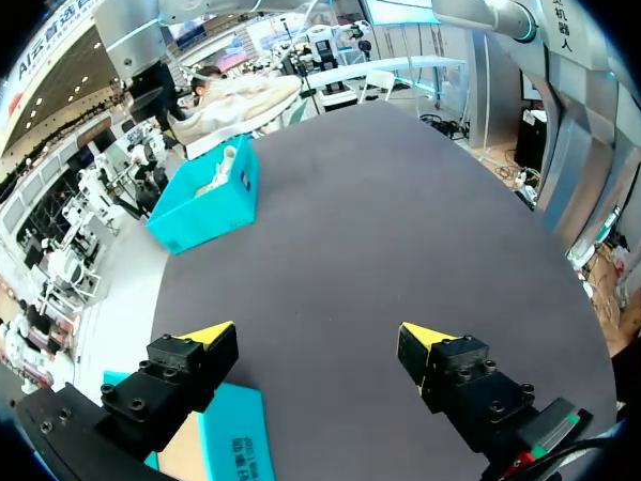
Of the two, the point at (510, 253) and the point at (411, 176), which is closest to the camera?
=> the point at (510, 253)
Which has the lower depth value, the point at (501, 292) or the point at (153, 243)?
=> the point at (501, 292)
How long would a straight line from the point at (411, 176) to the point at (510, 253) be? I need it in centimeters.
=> approx. 30.6 cm
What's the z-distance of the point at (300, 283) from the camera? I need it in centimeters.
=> approx. 41.7 cm
